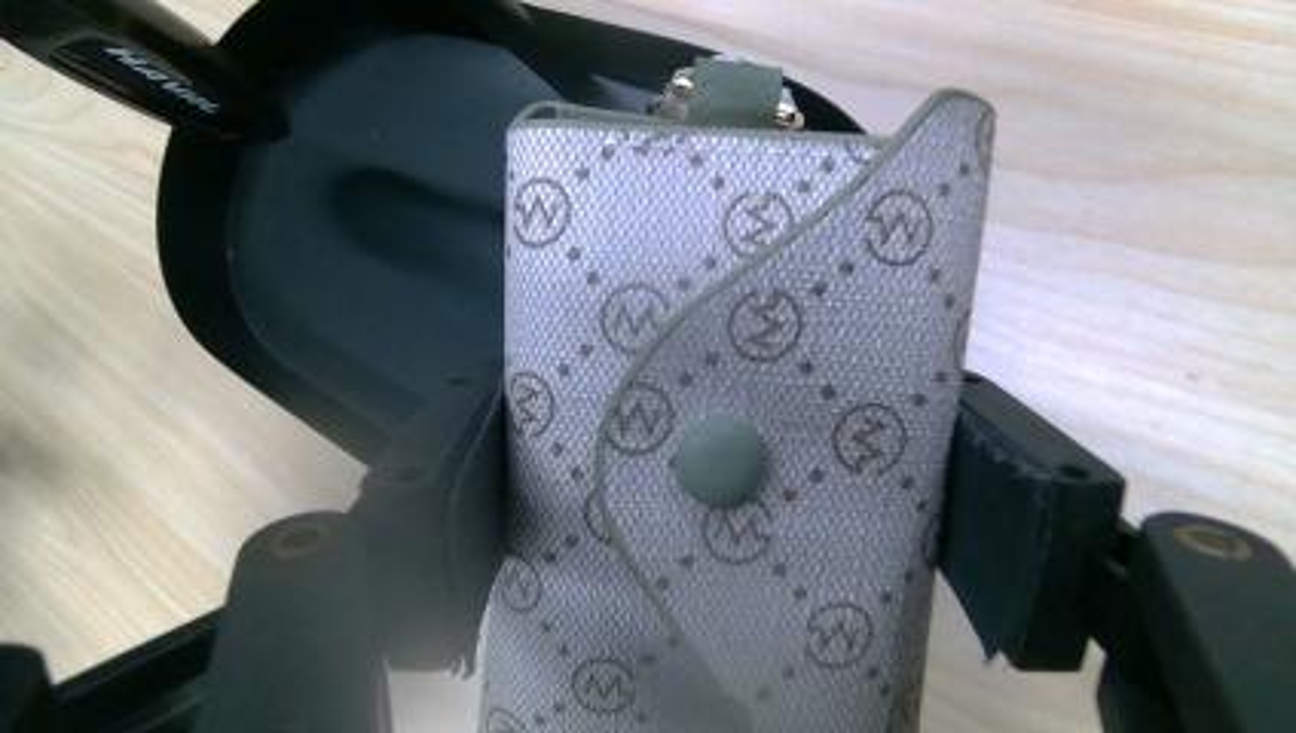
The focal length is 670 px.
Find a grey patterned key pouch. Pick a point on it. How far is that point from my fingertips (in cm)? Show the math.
Where the fingertips would meet: pixel (699, 404), depth ≈ 11.2 cm
Grey patterned key pouch: pixel (741, 261), depth ≈ 7.5 cm
Ahead = object depth - fingertip depth = 7.5 - 11.2 = -3.7 cm
Right of the fingertips ≈ 0.2 cm
Down from the fingertips ≈ -1.8 cm
Straight-line distance = √(ahead² + right² + down²) = √((-3.7)² + 0.2² + (-1.8)²) = 4.1 cm
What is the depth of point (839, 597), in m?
0.08
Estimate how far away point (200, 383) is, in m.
0.28
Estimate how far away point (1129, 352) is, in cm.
16.2
